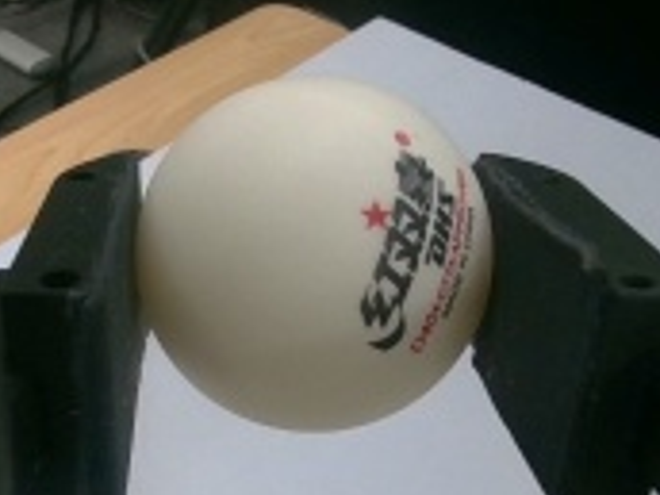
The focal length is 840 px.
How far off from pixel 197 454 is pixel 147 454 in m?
0.02

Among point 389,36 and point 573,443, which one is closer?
point 573,443

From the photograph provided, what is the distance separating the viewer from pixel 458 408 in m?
0.39

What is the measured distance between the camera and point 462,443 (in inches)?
14.60

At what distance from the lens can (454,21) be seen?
147.7 cm

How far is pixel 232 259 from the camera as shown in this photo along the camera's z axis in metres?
0.09

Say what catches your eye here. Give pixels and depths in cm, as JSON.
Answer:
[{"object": "small white printed ball", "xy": [316, 255], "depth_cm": 9.3}]

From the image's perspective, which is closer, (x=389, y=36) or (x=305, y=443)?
(x=305, y=443)

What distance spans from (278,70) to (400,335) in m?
0.56

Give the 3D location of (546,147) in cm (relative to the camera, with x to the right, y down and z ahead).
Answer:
(13.9, -6.4, 55.9)

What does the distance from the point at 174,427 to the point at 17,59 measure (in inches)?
65.72

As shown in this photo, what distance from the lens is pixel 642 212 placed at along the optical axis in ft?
1.70

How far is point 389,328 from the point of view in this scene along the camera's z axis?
97mm

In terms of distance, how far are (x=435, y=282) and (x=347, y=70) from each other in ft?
1.70

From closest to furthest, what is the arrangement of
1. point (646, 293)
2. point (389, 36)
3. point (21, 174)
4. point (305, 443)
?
1. point (646, 293)
2. point (305, 443)
3. point (21, 174)
4. point (389, 36)

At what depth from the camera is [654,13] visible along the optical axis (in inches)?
47.83

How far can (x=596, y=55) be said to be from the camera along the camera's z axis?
1306mm

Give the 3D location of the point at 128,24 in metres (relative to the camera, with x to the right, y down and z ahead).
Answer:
(-0.496, -0.543, 2.032)
